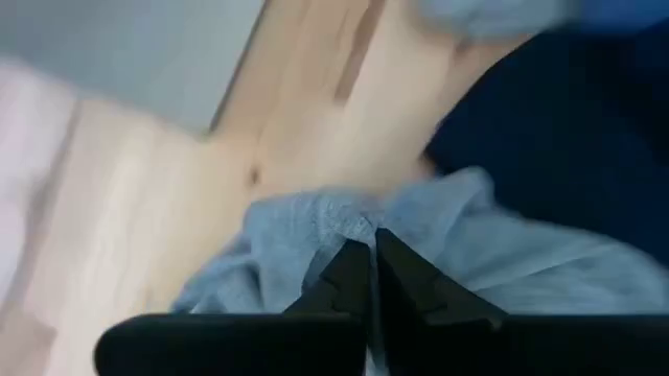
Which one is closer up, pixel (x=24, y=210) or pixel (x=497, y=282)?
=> Pixel (x=497, y=282) is closer.
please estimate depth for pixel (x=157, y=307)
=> Approximately 21.5cm.
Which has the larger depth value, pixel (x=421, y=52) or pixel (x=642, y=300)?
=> Probably pixel (x=421, y=52).
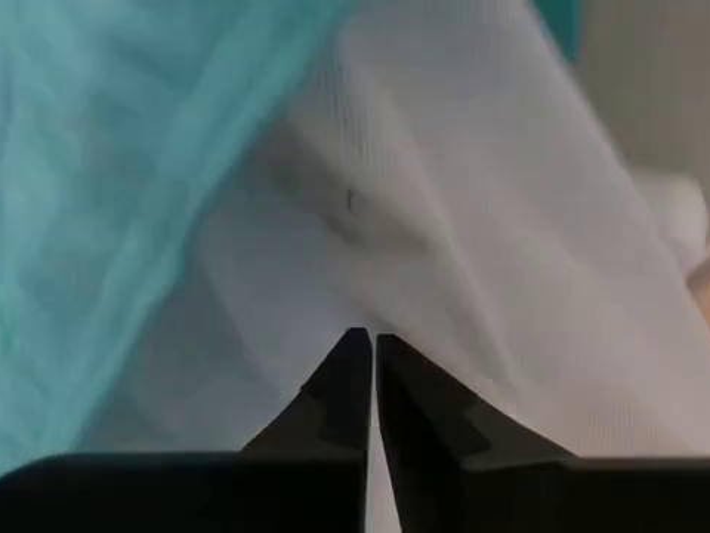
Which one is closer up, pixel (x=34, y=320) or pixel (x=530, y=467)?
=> Pixel (x=530, y=467) is closer.
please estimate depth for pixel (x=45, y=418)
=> Approximately 15.6cm.
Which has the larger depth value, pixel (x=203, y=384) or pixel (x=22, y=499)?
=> Probably pixel (x=203, y=384).
